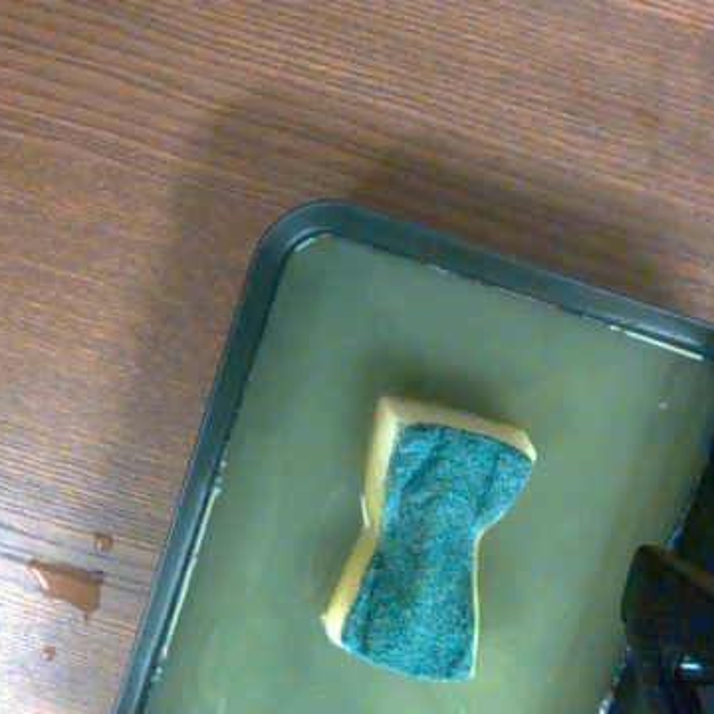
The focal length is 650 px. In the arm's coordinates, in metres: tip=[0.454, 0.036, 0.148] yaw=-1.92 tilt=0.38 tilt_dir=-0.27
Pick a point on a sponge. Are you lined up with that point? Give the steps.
Sponge: pixel (453, 459)
Where the gripper would land: (321, 416)
Error right in the image ≈ 0.045 m
Error up in the image ≈ -0.009 m
Image right, in the arm's axes = (cos(yaw), sin(yaw)) = (cos(-1.92), sin(-1.92)) = (-0.342, -0.940)
Image up, in the arm's axes = (-sin(yaw), cos(yaw)) = (0.940, -0.342)
Move = error right × image right + error up × image up = 0.045 × (-0.342, -0.940) + (-0.009) × (0.940, -0.342) = (-0.024, -0.039) m
Target = tip + move = (0.454, 0.036) + (-0.024, -0.039) = (0.430, -0.003) m
Length of the move = √((-0.024)² + (-0.039)²) = 0.046 m
Lined up (within 0.02 m)? 0.046 ≥ 0.02, so no
